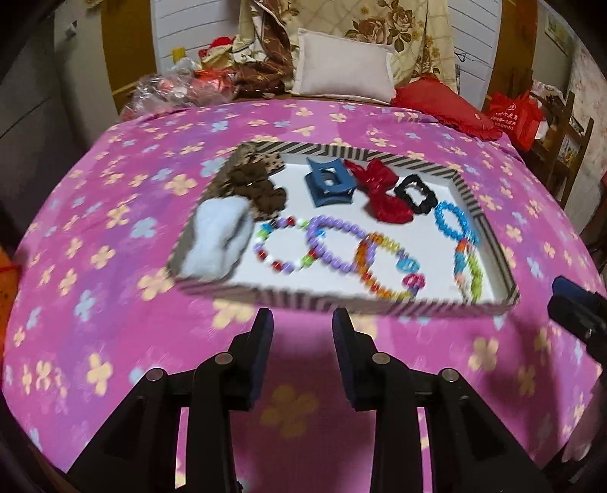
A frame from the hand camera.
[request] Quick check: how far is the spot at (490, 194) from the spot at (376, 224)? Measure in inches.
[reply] The distance of the spot at (490, 194) from the spot at (376, 224) is about 11.4 inches.
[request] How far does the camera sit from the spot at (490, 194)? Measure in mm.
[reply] The camera is separated from the spot at (490, 194) by 323 millimeters.
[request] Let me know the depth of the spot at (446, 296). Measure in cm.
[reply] In this image, the depth of the spot at (446, 296) is roughly 19.7 centimeters.
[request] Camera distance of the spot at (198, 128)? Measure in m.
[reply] The depth of the spot at (198, 128) is 0.441 meters.
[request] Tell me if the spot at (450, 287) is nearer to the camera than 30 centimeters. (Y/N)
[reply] Y.
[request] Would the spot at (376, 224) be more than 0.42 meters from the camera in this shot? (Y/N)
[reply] N.
